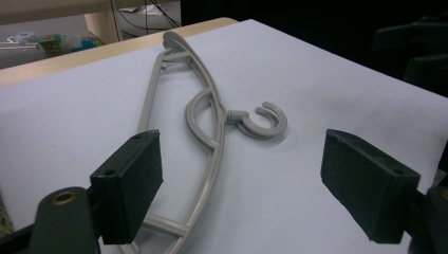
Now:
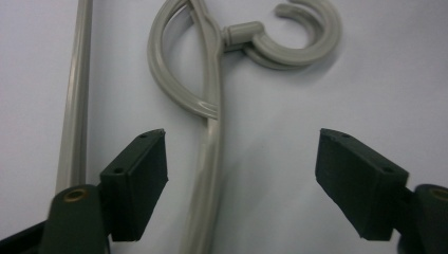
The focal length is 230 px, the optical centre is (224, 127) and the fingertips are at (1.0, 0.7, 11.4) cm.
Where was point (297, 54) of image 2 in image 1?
[265, 130]
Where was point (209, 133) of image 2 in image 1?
[213, 156]
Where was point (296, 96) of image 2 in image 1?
[262, 152]
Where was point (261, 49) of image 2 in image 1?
[246, 124]
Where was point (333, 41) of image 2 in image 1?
[283, 126]
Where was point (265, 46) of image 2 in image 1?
[248, 123]
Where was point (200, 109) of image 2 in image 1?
[210, 143]
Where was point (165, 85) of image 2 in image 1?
[193, 128]
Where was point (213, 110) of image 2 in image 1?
[218, 145]
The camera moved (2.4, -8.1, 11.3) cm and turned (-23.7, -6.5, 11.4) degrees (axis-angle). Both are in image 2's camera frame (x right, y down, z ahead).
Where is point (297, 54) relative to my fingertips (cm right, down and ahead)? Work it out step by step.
In image 1: (265, 130)
Lens distortion: small
With the camera's turn undone = (265, 130) rotated by (23.7, 6.5, -11.4) degrees = (288, 16)
Shift in y = 16 - 54 = -38 px
Pixels from centre = 16 - 127 = -111 px
Depth = (focal length * move down - pixels from centre * move ahead) / shift = (230 * (-8.1) - (-111) * 11.3) / (-38) = (-1863 - (-1254.3)) / (-38) = -608.7 / (-38) = 16.0 cm
Right of the camera = (x - centre x) * depth / focal length = (297 - 224) * 16.0 / 230 = 5.1 cm
Down from the camera = (y - centre y) * depth / focal length = (54 - 127) * 16.0 / 230 = -5.1 cm
From the fingertips = (right, down, depth) - fingertips = (5.1, -5.1, 16.0) - (1.0, 0.7, 11.4) = (4.1, -5.8, 4.6) cm
Would closing now pinch that exact spot? no
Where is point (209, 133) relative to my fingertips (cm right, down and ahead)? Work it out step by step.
In image 1: (213, 156)
Lens distortion: small
With the camera's turn undone = (213, 156) rotated by (23.7, 6.5, -11.4) degrees = (236, 58)
Shift in y = 58 - 133 = -75 px
Pixels from centre = 58 - 127 = -69 px
Depth = (focal length * move down - pixels from centre * move ahead) / shift = (230 * (-8.1) - (-69) * 11.3) / (-75) = (-1863 - (-779.7)) / (-75) = -1083.3 / (-75) = 14.4 cm
Right of the camera = (x - centre x) * depth / focal length = (209 - 224) * 14.4 / 230 = -0.9 cm
Down from the camera = (y - centre y) * depth / focal length = (133 - 127) * 14.4 / 230 = 0.4 cm
From the fingertips = (right, down, depth) - fingertips = (-0.9, 0.4, 14.4) - (1.0, 0.7, 11.4) = (-1.9, -0.3, 3.0) cm
Would closing now pinch that exact spot? no
